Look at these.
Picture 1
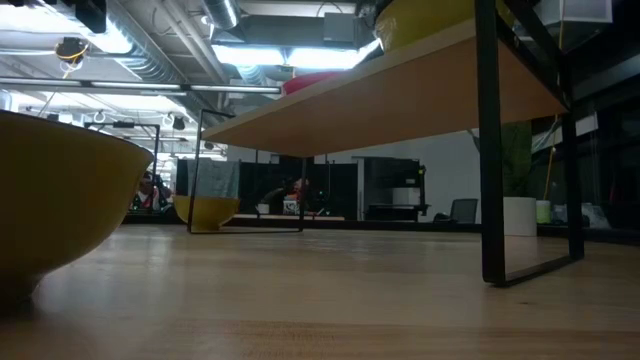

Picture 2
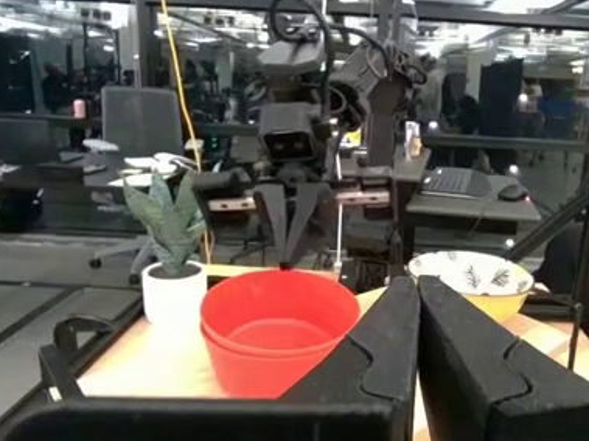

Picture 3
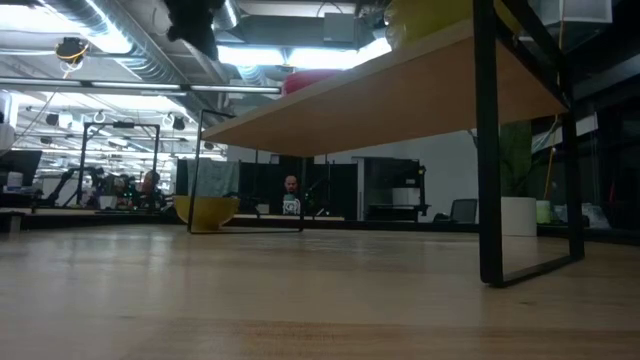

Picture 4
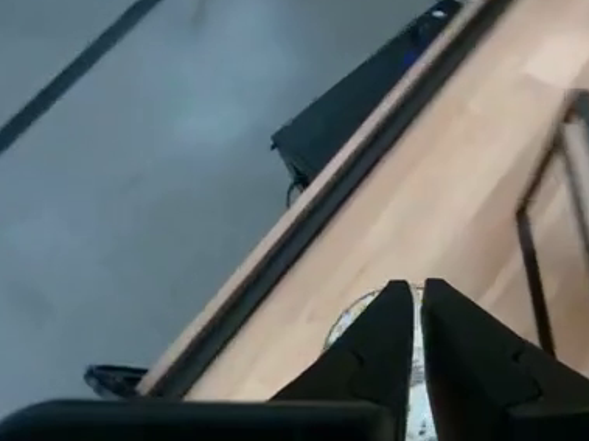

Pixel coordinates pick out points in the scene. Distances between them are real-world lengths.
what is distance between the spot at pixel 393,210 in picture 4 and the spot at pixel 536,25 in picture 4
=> around 0.24 m
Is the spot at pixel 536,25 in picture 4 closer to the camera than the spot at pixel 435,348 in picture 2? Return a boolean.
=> false
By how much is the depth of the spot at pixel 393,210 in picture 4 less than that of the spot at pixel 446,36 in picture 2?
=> 2.94 m
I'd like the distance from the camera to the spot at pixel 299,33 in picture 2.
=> around 0.52 m
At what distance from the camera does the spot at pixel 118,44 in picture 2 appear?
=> around 3.83 m
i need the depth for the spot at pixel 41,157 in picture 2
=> around 2.75 m
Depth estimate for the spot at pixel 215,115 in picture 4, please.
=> around 1.50 m
